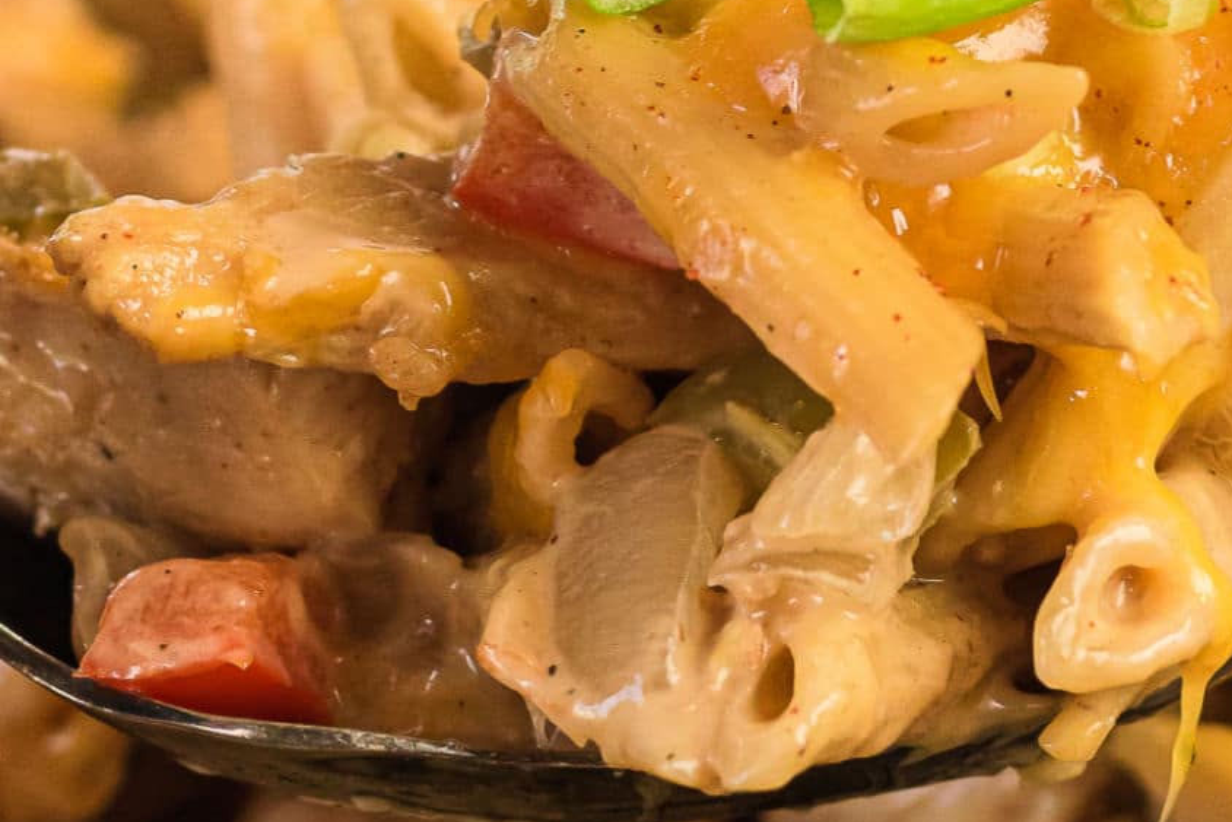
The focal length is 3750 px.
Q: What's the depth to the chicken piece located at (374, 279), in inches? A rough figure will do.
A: I'd estimate 9 inches.
